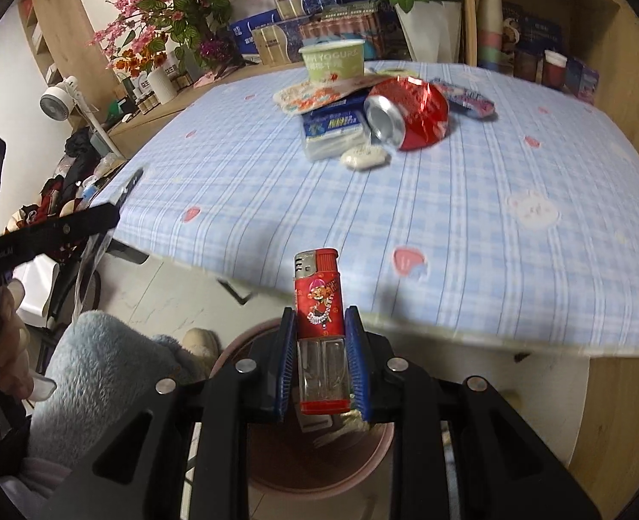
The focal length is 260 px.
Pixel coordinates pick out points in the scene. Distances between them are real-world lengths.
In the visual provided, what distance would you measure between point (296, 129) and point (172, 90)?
3.685 feet

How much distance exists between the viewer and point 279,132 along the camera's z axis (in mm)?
361

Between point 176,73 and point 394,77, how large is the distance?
4.284ft

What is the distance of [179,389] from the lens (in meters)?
0.064

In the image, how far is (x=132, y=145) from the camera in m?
1.173

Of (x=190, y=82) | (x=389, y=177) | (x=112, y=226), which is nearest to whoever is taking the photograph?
(x=112, y=226)

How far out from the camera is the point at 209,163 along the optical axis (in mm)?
363

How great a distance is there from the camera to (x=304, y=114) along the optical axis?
29.8 centimetres

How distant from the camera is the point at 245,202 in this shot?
0.284 meters

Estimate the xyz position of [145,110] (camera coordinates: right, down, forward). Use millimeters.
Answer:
(-935, -789, 1013)

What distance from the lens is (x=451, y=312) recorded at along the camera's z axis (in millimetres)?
178

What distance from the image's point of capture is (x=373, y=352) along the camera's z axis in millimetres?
91

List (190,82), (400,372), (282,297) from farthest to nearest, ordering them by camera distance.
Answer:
(190,82) > (282,297) > (400,372)

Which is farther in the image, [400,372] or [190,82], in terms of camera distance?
[190,82]

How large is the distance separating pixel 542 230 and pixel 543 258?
3.3 centimetres

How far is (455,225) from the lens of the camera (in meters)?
0.207

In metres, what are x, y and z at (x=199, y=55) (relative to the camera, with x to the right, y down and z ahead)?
(-0.531, -0.889, 0.809)

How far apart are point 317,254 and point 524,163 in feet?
0.933

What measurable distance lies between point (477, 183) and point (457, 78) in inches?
13.46

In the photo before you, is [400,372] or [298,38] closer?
[400,372]

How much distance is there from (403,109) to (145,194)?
41.5cm

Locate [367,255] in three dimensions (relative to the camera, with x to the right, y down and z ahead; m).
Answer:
(0.039, -0.004, 0.212)

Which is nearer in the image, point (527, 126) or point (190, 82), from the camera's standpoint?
point (527, 126)
